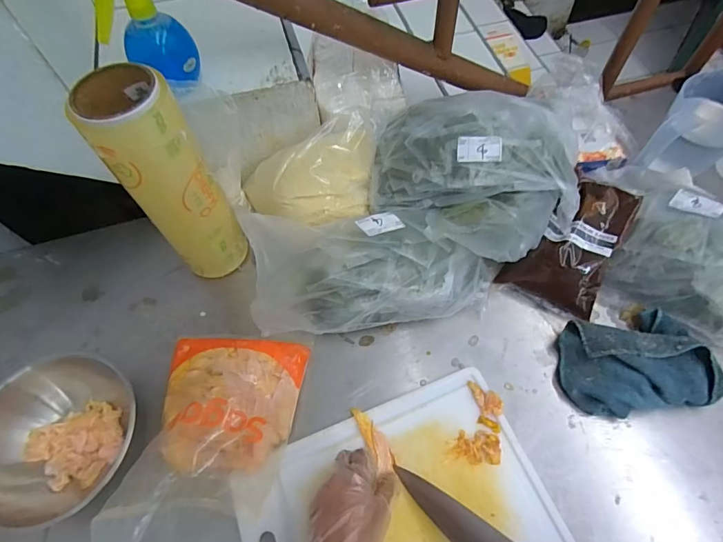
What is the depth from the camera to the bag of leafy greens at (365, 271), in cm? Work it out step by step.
Edges: (256, 270), (495, 270)
Physical size across the line of sight ≈ 33.7 cm
Apparent size = 495 - 256 = 239 px
Focal length ≈ 420 px
Distance from the camera = focal length · physical size / apparent size = 420 · 33.7 / 239 = 59.2 cm
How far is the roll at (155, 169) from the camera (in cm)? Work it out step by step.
Edges: (93, 70), (243, 261)
Physical size across the line of sight ≈ 32.3 cm
Apparent size = √((243 - 93)² + (261 - 70)²) = 243 px
Distance from the camera = focal length · physical size / apparent size = 420 · 32.3 / 243 = 55.8 cm
